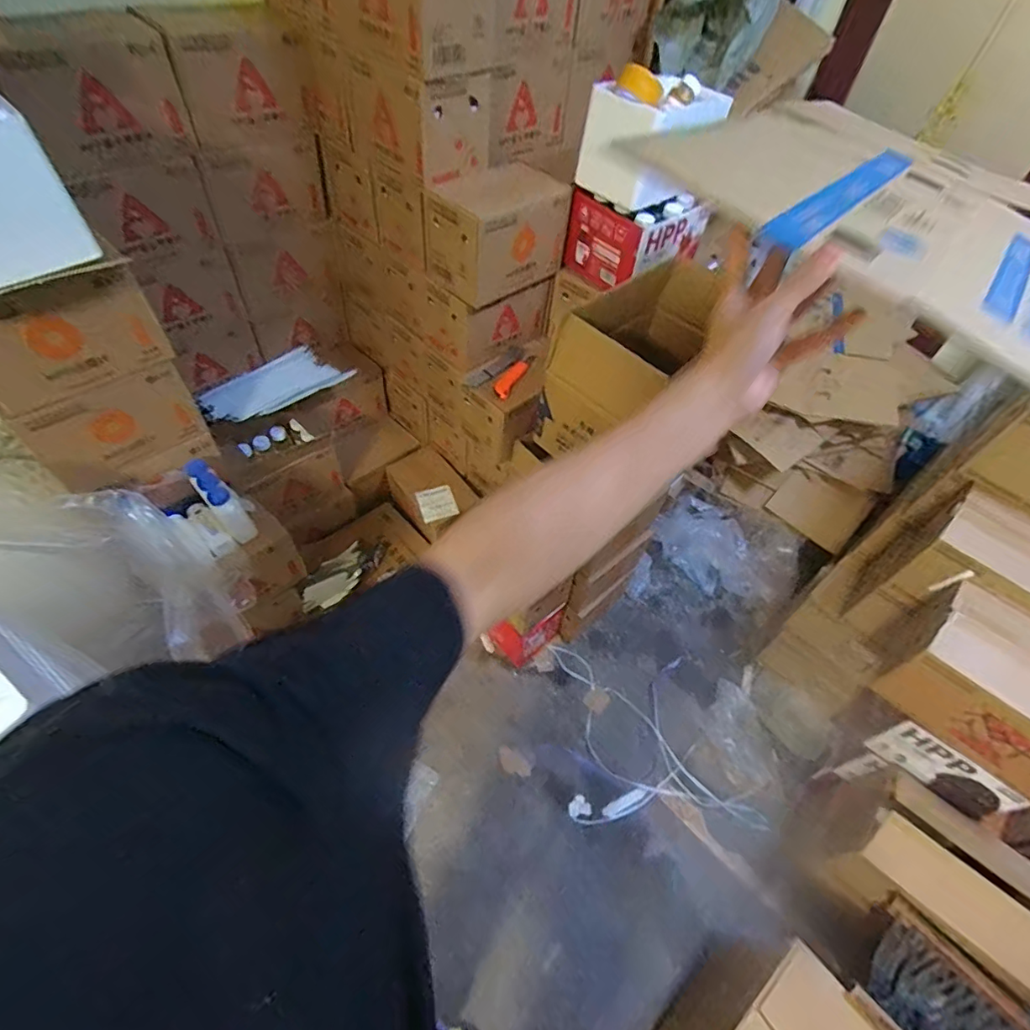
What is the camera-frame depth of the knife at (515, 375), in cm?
128.3
